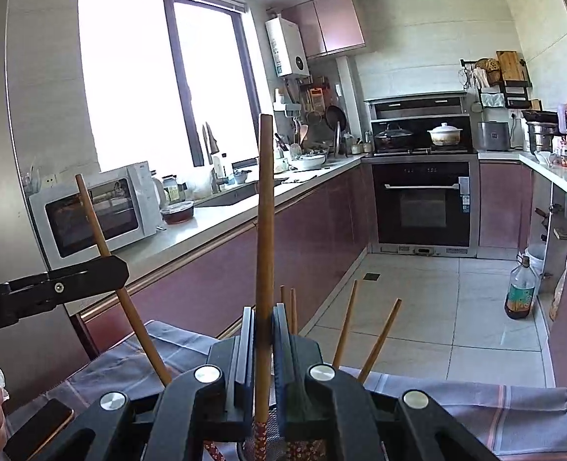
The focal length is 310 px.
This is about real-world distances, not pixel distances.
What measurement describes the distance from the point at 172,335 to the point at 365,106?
105.84 inches

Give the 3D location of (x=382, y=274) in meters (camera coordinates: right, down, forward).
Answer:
(0.733, 0.317, 2.143)

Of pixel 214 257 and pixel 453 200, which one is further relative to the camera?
pixel 453 200

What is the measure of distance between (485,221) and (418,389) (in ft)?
6.877

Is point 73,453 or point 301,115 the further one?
point 301,115

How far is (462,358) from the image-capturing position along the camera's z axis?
1.174 metres

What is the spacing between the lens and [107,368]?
0.430 meters

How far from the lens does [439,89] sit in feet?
7.222

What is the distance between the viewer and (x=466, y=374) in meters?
1.075

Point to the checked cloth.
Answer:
(556,434)

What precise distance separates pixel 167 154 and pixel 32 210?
42.14 inches

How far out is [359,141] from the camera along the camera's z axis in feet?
8.646

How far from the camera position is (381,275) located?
212.5 cm

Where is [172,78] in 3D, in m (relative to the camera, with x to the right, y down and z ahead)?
(-0.665, -0.949, 1.616)

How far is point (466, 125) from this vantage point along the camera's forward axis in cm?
207.1

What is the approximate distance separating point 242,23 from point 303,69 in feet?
2.231

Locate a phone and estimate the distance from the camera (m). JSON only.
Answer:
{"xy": [37, 431], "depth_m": 0.267}

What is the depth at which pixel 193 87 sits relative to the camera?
1.774 metres

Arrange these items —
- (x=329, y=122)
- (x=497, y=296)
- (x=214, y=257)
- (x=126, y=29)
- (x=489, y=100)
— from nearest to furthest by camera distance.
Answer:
(x=214, y=257), (x=126, y=29), (x=497, y=296), (x=489, y=100), (x=329, y=122)
